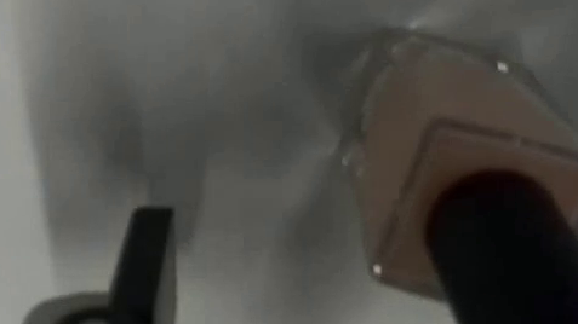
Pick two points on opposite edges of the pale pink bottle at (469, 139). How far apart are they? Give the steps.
Actual size ≈ 3.3 cm
Opposite edges: (351, 189), (551, 105)
Apparent size = √((551 - 351)² + (189 - 105)²) = 217 px
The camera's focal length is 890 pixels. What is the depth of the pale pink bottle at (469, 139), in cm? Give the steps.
Depth = focal length × actual size / apparent size = 890 × 3.3 / 217 = 13.5 cm
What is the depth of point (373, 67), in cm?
15.8
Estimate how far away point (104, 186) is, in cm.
16.8
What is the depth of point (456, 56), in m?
0.148
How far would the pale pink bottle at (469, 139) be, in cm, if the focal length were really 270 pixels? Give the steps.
Depth = focal length × actual size / apparent size = 270 × 3.3 / 217 = 4.1 cm
